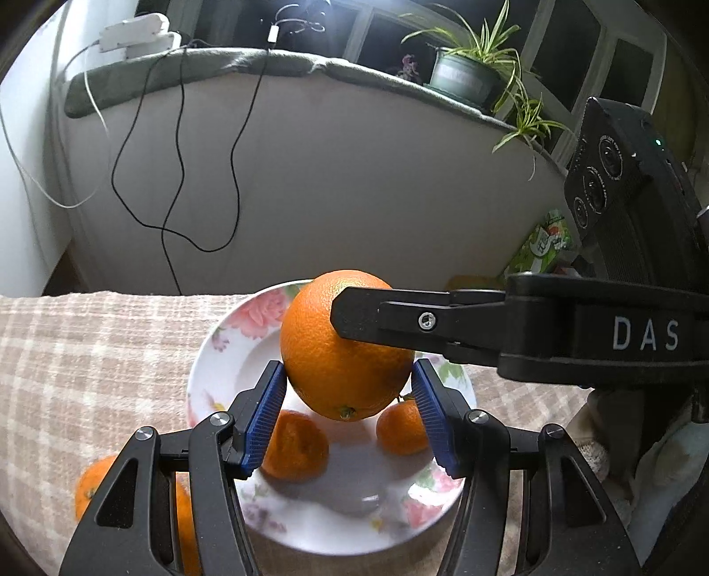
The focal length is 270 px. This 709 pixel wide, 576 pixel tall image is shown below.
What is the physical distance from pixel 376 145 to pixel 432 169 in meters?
0.131

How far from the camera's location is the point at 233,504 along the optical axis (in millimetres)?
45

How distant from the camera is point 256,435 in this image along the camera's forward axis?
7.4cm

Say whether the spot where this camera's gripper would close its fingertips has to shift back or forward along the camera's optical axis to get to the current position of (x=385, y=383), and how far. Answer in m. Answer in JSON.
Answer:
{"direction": "back", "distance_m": 0.026}

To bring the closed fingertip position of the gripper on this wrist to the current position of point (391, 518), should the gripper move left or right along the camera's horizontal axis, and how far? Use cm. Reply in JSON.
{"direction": "right", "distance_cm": 2.2}

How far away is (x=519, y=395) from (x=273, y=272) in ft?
1.654

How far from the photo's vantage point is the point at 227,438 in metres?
0.069

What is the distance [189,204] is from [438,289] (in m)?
0.684

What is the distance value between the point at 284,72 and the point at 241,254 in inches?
13.72

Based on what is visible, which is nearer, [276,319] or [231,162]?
[276,319]

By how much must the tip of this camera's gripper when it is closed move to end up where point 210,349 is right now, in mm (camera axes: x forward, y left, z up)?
(11, 81, 3)

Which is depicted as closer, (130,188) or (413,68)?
(130,188)

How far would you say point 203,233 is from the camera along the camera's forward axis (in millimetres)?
439

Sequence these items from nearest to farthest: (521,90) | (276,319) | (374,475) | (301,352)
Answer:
(301,352), (374,475), (276,319), (521,90)

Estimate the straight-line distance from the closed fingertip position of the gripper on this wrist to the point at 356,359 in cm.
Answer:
3.3

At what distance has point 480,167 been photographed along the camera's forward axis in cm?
49.2

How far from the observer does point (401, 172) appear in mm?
466

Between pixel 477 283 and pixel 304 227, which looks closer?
pixel 304 227

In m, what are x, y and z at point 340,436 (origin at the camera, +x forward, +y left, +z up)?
(0.155, 0.006, -0.089)

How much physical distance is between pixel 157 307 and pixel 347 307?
18.0 cm

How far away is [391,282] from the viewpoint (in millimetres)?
704

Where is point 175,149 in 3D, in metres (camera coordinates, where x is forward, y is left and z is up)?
(0.303, 0.260, 0.215)

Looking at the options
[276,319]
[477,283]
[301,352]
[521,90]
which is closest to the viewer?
[301,352]

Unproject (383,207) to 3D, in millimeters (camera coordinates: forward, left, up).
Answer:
(520, -67, 173)

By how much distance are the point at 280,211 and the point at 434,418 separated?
0.453 m

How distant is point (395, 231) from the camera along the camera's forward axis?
22.61 inches

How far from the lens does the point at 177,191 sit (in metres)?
0.354
